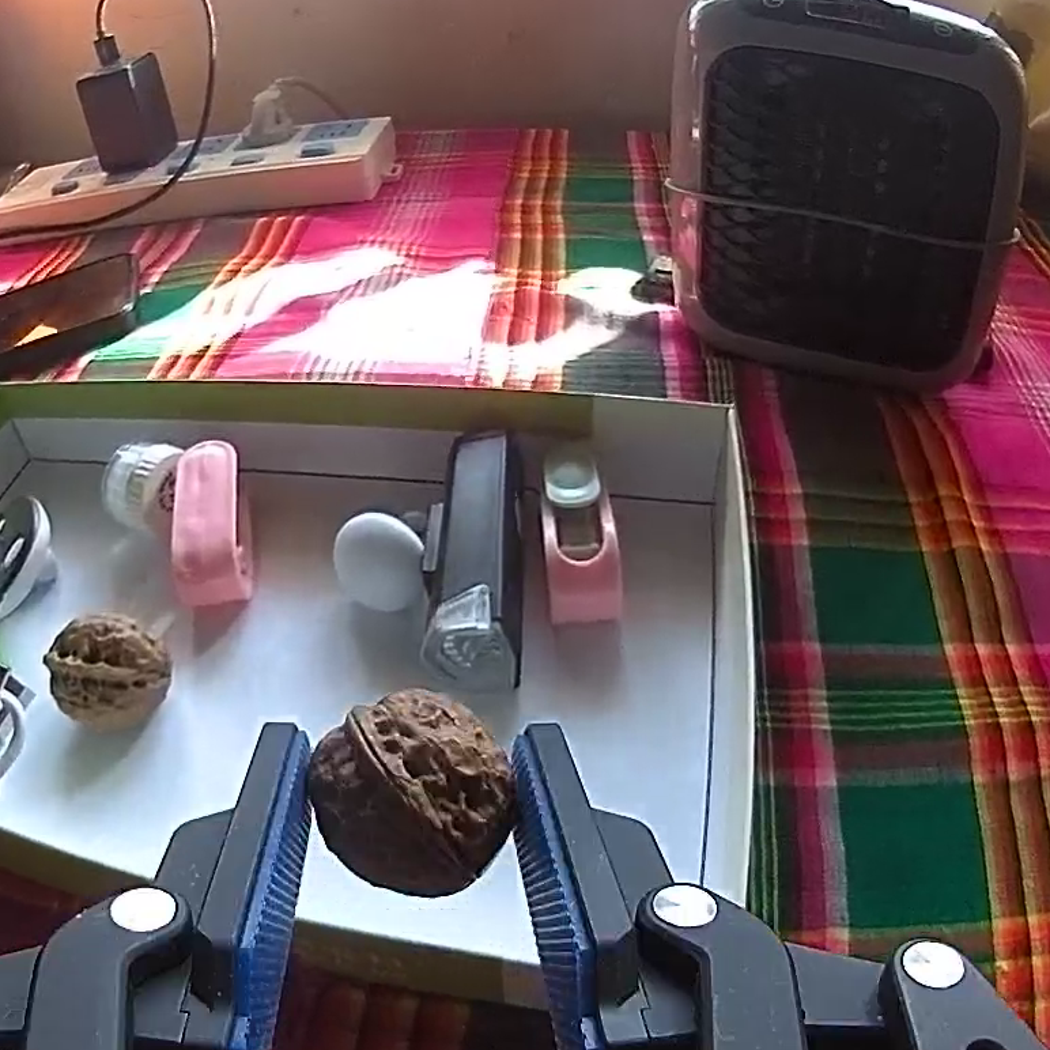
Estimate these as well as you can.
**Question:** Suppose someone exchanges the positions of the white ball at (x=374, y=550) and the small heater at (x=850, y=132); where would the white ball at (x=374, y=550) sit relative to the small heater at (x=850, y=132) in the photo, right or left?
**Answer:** Right

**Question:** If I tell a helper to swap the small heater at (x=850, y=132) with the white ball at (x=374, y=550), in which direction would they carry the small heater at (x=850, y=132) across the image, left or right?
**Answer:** Left

